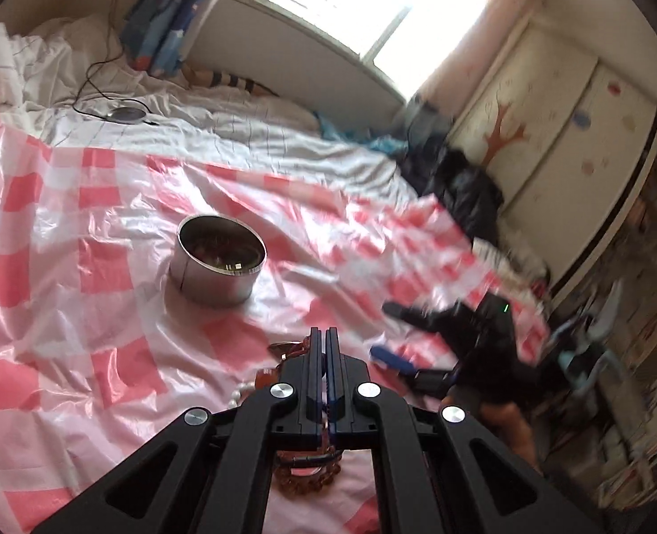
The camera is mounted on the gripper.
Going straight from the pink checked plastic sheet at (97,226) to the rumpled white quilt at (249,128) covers 63.3 centimeters.
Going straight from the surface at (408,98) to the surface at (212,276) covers 156.8 centimeters.
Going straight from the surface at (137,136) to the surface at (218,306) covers 41.7 centimeters.
